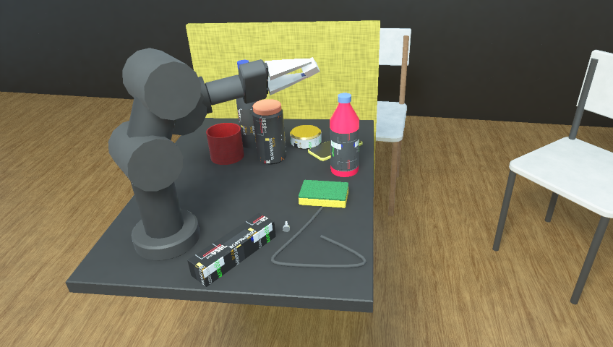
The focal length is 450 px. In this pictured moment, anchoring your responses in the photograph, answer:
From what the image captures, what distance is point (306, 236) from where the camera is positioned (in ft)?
2.963

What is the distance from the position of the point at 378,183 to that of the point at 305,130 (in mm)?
1447

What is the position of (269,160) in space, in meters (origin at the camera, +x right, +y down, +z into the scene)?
(-0.092, -0.034, 1.139)

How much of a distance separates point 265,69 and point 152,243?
0.397m

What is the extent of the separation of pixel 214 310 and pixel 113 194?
3.824 ft

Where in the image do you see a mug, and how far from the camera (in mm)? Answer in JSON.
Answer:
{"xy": [226, 145], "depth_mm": 1133}

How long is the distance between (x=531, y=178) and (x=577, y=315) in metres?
0.555

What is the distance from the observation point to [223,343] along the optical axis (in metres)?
1.722

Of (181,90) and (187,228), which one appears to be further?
(187,228)

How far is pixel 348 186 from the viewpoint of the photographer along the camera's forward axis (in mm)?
1008

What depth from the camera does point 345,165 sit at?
1.069m

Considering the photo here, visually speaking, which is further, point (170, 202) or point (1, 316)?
point (1, 316)

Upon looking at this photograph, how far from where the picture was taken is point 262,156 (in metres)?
1.140

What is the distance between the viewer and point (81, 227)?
2382 mm

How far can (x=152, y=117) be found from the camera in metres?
0.755

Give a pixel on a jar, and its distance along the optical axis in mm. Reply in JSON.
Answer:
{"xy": [269, 131], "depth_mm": 1096}

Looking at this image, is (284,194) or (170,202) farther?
(284,194)

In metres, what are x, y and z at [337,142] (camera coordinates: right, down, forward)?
(0.071, -0.072, 1.042)

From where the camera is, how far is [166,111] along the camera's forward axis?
29.35 inches

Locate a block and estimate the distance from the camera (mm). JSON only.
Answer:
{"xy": [311, 69], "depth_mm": 943}
